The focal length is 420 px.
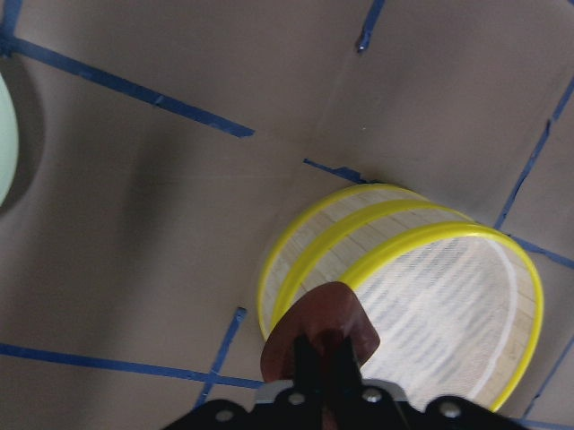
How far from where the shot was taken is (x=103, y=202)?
1.084ft

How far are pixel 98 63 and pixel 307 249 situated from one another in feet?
0.67

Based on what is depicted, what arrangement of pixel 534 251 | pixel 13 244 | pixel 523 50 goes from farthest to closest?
pixel 534 251
pixel 523 50
pixel 13 244

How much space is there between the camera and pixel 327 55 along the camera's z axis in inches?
13.40

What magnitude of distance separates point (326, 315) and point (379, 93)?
0.26 metres

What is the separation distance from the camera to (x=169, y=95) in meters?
0.32

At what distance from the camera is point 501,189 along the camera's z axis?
453mm

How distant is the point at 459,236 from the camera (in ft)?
1.00

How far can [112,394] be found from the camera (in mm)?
393

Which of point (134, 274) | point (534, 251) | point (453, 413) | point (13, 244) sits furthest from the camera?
point (534, 251)

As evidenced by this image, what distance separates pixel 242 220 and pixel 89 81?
160mm

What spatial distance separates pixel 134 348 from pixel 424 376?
0.27 meters

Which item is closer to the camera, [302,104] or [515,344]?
[302,104]

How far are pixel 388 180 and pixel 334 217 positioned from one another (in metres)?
0.09

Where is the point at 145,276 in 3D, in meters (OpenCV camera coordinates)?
(-0.129, 0.053, 0.363)

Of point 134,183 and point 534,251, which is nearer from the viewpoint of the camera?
point 134,183

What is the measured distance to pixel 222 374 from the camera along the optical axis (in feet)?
1.39

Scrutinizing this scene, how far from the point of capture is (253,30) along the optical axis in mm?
317

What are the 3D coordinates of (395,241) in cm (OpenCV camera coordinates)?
(7.0, 1.8, 28.8)

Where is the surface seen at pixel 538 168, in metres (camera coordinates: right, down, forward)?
(0.268, -0.051, 0.458)

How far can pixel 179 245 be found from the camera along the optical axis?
0.36 metres

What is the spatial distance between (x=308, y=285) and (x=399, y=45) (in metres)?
0.22

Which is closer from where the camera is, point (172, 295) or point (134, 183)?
point (134, 183)
